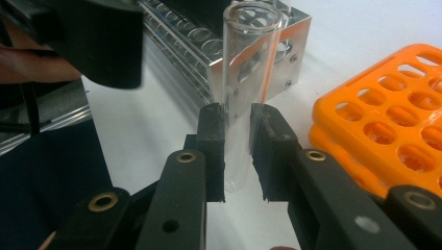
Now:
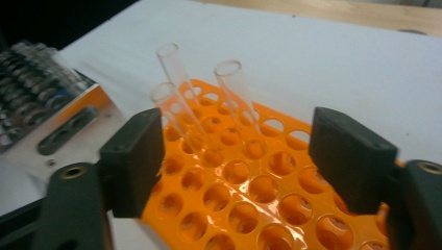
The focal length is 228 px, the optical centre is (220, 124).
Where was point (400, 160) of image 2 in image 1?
out of view
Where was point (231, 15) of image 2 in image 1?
out of view
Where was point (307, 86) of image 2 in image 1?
out of view
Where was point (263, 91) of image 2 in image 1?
out of view
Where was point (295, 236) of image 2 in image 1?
out of view
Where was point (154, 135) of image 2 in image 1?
on the gripper
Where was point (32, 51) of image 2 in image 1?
out of view
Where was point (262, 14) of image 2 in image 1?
out of view
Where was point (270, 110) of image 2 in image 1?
out of view
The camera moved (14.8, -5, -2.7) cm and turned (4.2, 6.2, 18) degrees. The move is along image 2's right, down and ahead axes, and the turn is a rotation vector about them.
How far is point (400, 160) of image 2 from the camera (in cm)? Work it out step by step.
In image 1: out of view, so can't triangulate
Estimated depth ~ 18.3 cm
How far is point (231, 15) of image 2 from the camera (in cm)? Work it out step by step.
In image 1: out of view, so can't triangulate
Estimated depth ~ 40.6 cm
